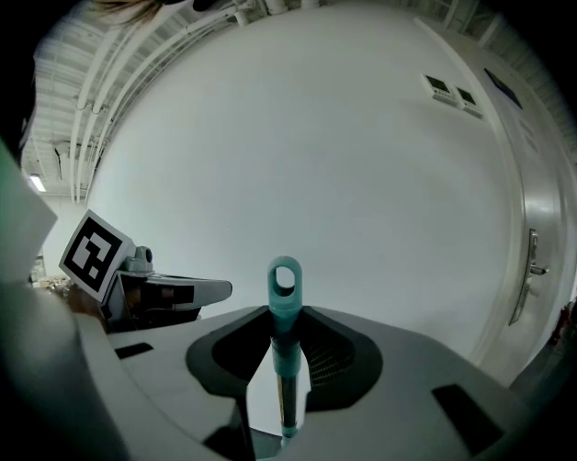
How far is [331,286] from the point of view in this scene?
0.229 m

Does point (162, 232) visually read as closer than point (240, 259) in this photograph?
No

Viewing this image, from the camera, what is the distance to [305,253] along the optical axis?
23.9 centimetres

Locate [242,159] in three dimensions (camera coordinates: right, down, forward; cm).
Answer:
(-9.7, -15.0, 26.7)

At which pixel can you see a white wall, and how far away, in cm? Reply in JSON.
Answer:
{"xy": [299, 153], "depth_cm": 23.7}

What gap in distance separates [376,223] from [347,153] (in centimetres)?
13.1

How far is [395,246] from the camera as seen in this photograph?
7.92 inches

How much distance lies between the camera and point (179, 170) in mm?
320

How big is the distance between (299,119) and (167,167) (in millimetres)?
418

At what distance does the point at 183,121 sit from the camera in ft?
1.063

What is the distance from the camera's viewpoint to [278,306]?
0.093m

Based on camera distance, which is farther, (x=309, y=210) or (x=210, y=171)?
(x=210, y=171)

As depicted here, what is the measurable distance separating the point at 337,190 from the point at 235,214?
19.9 centimetres

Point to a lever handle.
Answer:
[533, 270]

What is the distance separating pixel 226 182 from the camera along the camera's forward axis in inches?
10.89

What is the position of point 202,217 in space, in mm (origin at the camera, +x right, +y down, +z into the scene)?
(-201, -32, 295)

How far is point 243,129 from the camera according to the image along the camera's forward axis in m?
0.266

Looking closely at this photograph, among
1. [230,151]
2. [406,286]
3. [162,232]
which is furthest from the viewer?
[162,232]

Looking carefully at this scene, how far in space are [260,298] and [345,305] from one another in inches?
6.50
